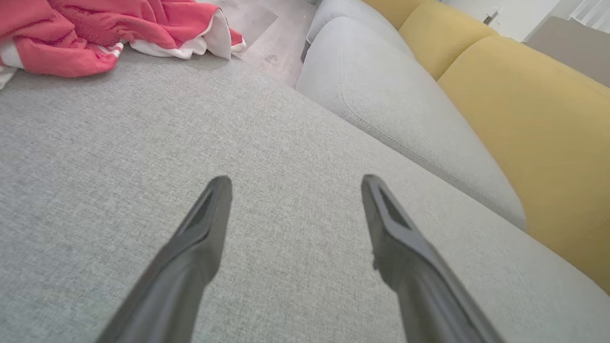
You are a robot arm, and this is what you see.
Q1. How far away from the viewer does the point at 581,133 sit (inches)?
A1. 31.4 inches

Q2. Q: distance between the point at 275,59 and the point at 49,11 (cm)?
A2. 144.0 centimeters

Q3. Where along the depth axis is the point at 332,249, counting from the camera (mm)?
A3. 232 millimeters

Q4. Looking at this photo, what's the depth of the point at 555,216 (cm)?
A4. 75.2 centimeters

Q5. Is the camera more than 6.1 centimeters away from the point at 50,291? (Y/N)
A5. Y

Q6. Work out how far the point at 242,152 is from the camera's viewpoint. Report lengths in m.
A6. 0.253 meters

